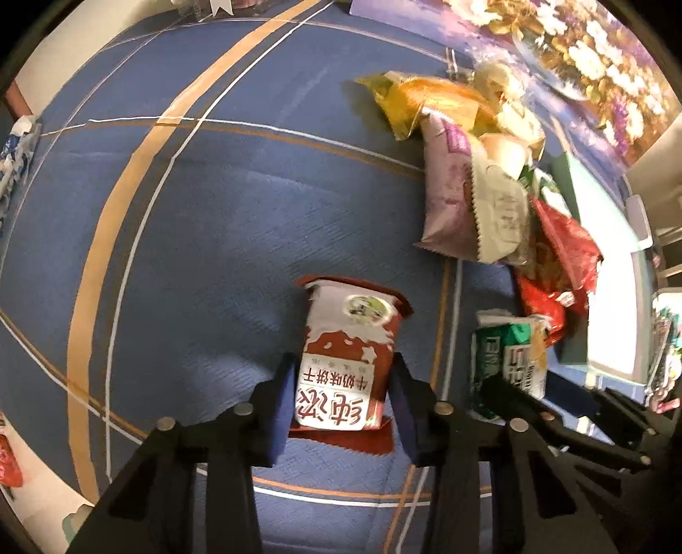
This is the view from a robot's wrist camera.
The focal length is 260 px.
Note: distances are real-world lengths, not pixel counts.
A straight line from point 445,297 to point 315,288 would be 3 in long.
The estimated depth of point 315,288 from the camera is 5 in.
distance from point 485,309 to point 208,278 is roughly 7 in
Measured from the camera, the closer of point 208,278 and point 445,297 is point 208,278.
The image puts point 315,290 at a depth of 5 in.
